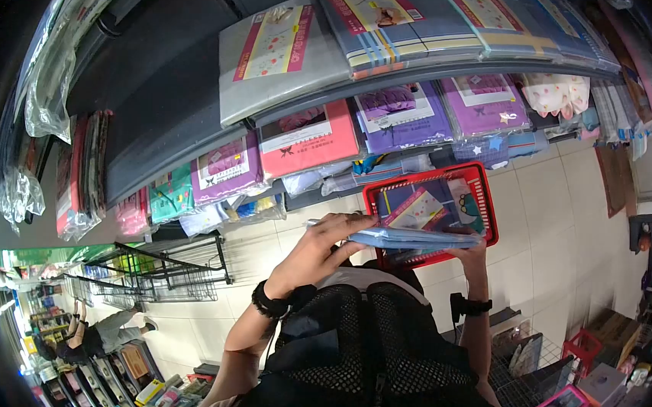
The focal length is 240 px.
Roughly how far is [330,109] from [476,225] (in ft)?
2.143

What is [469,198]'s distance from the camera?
79.4cm

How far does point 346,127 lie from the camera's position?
24.54 inches

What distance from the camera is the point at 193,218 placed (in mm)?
1167

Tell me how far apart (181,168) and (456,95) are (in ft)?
3.125

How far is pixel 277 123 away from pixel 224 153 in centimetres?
20.7

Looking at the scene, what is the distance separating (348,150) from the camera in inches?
24.41

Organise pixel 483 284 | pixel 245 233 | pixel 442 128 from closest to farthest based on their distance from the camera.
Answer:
pixel 483 284
pixel 442 128
pixel 245 233

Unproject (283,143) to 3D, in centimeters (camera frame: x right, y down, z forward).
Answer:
(-12.2, -16.9, 64.3)

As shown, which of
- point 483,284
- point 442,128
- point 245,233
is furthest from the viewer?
point 245,233

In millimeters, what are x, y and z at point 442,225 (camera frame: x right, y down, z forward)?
(409, 77, 754)

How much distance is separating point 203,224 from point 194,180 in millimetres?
508

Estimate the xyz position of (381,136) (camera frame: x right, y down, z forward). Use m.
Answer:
(0.150, -0.185, 0.614)

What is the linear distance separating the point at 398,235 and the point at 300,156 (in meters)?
0.411

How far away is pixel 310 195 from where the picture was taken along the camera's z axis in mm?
1427

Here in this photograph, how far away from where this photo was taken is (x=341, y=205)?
149.3 centimetres

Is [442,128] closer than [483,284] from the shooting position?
No

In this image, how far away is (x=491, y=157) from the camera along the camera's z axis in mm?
818

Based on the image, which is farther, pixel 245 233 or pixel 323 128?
pixel 245 233

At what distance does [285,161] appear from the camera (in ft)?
2.106

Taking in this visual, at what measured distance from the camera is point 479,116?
1.788 ft

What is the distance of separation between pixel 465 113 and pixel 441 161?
34.62 inches
